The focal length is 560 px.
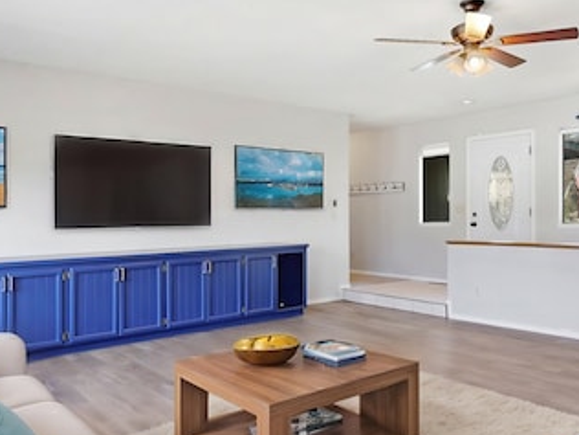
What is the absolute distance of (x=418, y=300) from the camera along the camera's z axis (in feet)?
20.6

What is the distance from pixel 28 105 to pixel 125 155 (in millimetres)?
915

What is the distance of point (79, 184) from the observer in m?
5.45

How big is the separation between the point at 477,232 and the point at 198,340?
13.7ft

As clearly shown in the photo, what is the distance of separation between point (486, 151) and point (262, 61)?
149 inches

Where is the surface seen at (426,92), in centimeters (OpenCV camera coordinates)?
(155, -141, 615)

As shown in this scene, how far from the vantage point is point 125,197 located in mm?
5716

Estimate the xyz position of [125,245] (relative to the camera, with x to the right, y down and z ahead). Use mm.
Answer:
(-1584, 265, 5767)

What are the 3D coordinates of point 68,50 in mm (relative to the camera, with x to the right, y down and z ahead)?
(-1759, -1354, 4755)

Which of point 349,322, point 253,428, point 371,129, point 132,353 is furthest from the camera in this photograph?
point 371,129

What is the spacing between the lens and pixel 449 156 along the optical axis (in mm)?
7853

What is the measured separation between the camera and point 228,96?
6.39 m

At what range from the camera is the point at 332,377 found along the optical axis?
253 cm

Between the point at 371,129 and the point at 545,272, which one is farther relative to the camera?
the point at 371,129

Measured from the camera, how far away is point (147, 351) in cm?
490

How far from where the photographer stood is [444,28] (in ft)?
12.8

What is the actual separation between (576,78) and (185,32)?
3.85 meters

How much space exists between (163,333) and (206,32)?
109 inches

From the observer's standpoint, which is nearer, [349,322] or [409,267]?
[349,322]

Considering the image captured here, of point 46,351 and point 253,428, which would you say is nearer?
point 253,428

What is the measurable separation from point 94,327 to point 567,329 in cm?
417

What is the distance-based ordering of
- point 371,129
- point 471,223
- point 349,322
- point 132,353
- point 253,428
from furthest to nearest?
point 371,129 → point 471,223 → point 349,322 → point 132,353 → point 253,428

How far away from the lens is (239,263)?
5916mm
